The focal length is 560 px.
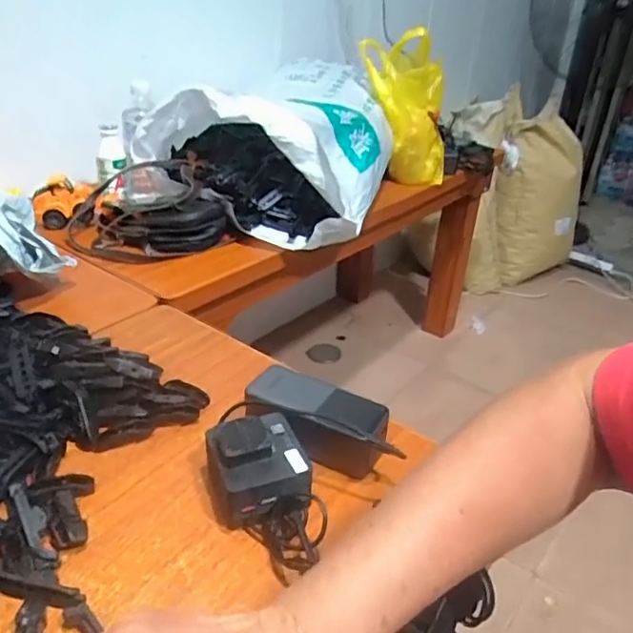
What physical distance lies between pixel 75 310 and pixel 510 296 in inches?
72.66

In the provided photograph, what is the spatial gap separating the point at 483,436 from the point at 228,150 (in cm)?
90.0

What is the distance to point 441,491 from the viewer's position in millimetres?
286

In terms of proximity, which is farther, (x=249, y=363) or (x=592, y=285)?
(x=592, y=285)

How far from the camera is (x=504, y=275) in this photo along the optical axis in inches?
88.86

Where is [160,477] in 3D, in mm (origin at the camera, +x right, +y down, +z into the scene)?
(-136, 140, 493)

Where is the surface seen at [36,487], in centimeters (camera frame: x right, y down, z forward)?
(-23.4, 14.3, 47.1)

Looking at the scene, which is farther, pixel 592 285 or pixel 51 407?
pixel 592 285

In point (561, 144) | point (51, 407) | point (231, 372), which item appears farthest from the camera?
point (561, 144)

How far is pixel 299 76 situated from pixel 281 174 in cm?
32.3

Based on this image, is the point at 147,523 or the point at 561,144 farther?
the point at 561,144

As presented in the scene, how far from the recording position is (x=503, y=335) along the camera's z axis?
1.927 metres

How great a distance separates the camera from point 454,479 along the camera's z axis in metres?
0.290

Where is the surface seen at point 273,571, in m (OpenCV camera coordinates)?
(-0.032, 0.191, 0.422)

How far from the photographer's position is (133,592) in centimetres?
40.3

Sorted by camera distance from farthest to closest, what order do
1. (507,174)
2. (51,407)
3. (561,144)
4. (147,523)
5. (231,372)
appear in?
1. (561,144)
2. (507,174)
3. (231,372)
4. (51,407)
5. (147,523)

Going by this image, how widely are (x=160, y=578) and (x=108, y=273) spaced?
0.502 metres

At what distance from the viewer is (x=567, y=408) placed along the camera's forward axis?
0.311 meters

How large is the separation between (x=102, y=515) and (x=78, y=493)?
1.13 inches

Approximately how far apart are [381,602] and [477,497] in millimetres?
72

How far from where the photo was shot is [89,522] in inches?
17.74

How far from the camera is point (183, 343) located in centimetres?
67.4

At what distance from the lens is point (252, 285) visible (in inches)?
36.66
